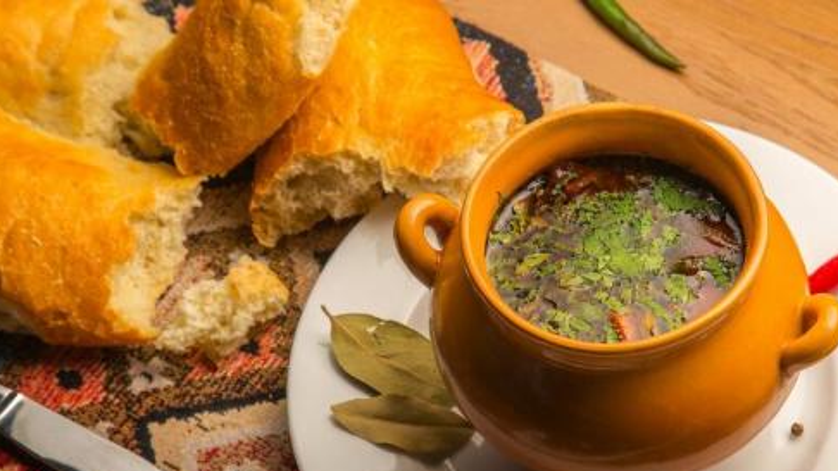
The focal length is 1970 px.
Depth to the brown ceramic pot, please. (Unit: millimetres) Answer in JSON. Answer: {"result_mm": 665}
Depth check: is the pot rim in front of the crusty bread seen at (225,309) from the camera's point of view? Answer in JSON. Answer: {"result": true}
checking depth order, the surface at (595,461) or the surface at (347,76) nearer the camera? Answer in JSON. Answer: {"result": "surface at (595,461)"}
What's the camera's distance to the surface at (604,447)? (Unit: millimetres) Answer in JSON. Answer: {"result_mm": 678}
Quick one: depth of the surface at (554,206)? (Unit: millimetres) Answer in JSON. Answer: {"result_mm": 708}
